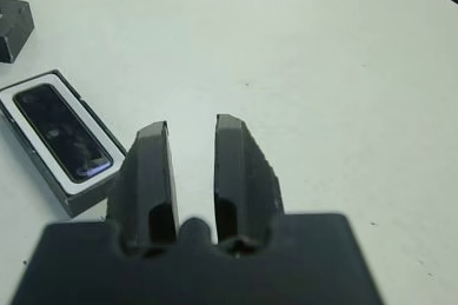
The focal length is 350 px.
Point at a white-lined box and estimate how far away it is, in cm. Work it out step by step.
Location: (25, 137)
Endpoints: (32, 157), (96, 114)
Apparent span = √((96 − 32)² + (157 − 114)²) = 77 px
Real span ≈ 5.0 cm
Depth = focal length × real span / apparent span = 350 × 5.0 / 77 = 22.7 cm
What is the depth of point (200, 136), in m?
0.282
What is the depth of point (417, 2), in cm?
48.6
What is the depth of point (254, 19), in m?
0.397
